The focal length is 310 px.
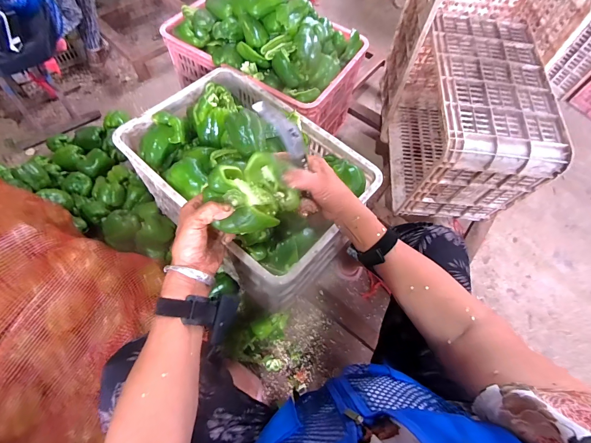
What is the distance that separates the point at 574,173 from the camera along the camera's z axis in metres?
1.08

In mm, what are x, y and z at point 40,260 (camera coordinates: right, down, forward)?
(-558, 86, 680)

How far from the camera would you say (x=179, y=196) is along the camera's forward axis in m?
0.63

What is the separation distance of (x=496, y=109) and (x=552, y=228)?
58.1cm

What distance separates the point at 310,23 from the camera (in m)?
0.82

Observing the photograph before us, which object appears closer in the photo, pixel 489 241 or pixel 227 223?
pixel 227 223

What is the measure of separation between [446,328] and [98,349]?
2.251ft

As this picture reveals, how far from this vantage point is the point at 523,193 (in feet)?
2.57

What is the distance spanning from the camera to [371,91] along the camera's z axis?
4.331 ft

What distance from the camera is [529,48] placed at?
31.56 inches

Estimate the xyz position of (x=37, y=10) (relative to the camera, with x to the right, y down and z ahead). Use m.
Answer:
(-0.697, -0.570, 0.838)

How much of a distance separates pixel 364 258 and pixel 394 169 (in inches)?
24.71

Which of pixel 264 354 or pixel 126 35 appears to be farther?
pixel 126 35

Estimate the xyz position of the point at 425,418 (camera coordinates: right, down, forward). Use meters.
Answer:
(0.110, 0.166, 0.261)

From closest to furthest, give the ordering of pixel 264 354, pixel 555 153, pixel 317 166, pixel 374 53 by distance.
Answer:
pixel 317 166 < pixel 555 153 < pixel 264 354 < pixel 374 53

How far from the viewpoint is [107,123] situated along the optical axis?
117.5cm

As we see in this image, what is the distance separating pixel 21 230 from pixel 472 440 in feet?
2.78

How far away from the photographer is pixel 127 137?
707mm

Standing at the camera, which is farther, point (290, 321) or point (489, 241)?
point (489, 241)

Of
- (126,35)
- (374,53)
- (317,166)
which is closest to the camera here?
(317,166)

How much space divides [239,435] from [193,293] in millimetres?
226

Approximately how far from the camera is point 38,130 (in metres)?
1.23

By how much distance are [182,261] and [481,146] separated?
2.198 feet
